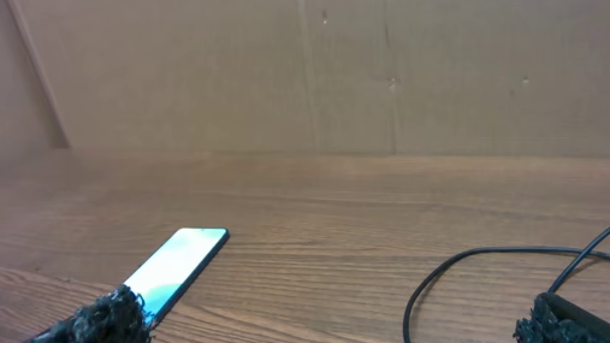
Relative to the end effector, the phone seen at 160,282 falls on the left.
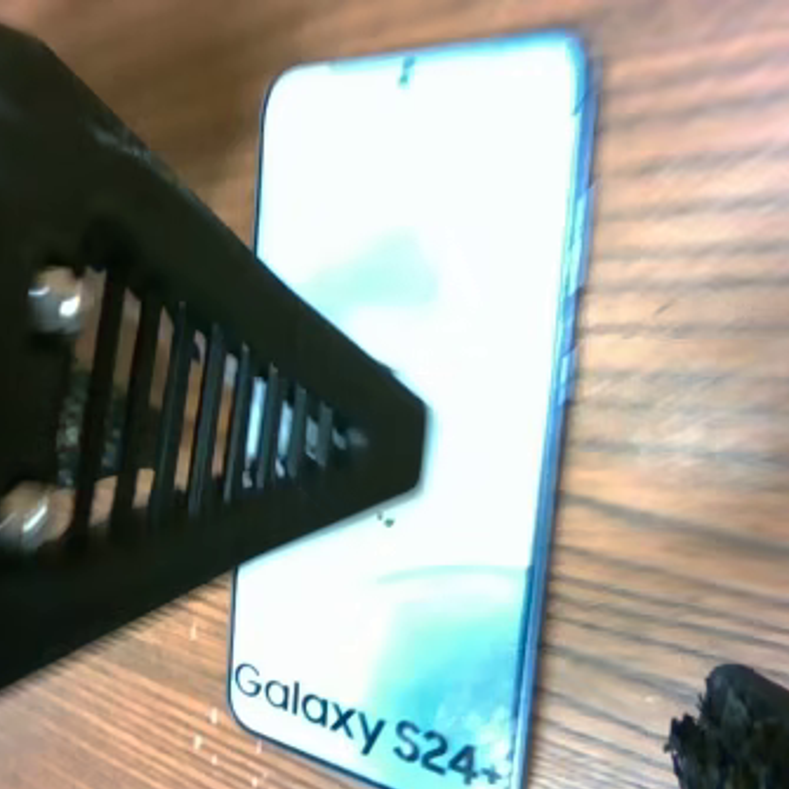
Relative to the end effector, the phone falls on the right.
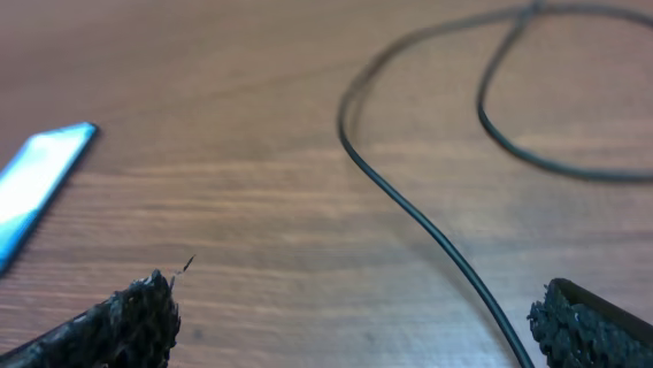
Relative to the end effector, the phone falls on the left.
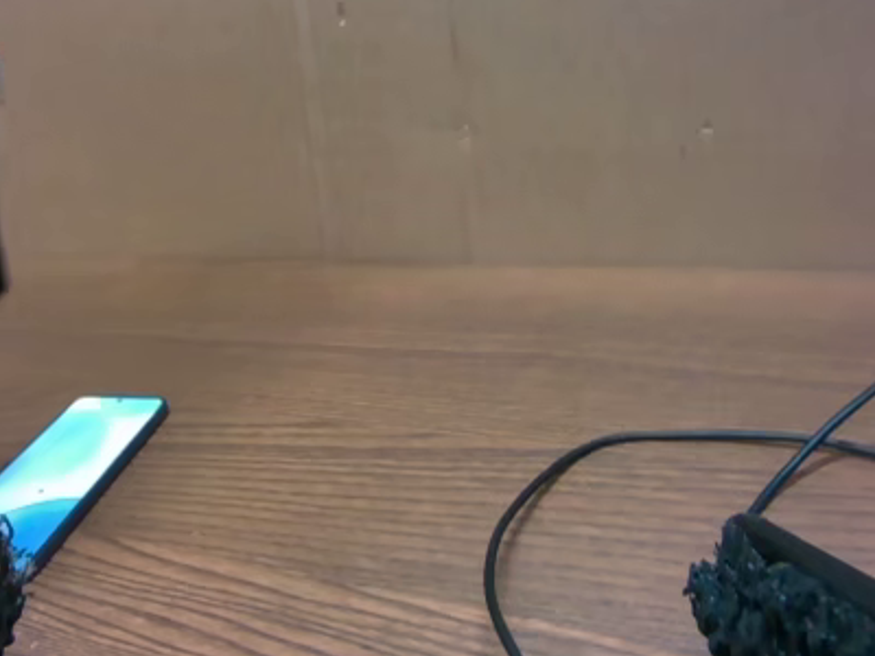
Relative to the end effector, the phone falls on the left.
